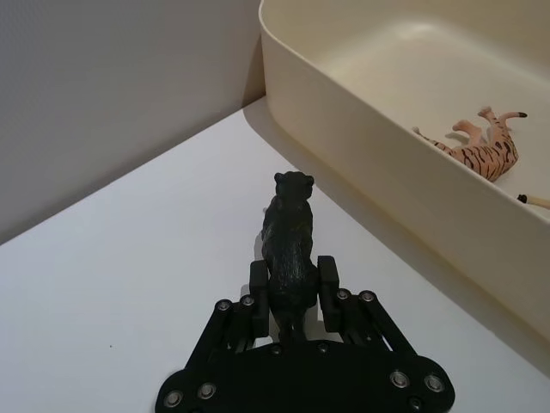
Euclidean the surface at [82, 108]–the surface at [82, 247]: 8.1 centimetres.
the surface at [82, 247] z-depth: 20.1 centimetres.
farther from lens, the surface at [430, 286] or the black panther toy at [290, 237]: The surface at [430, 286].
nearest to cam (the surface at [311, 373]|the surface at [215, 191]): The surface at [311, 373].
camera distance difference the surface at [450, 25] vs the surface at [82, 108]: 15.1 centimetres.
distance between the black panther toy at [290, 237] and the surface at [430, 286]: 9.7 centimetres.
Euclidean distance the surface at [215, 191] to the surface at [450, 25]: 29.6 centimetres.
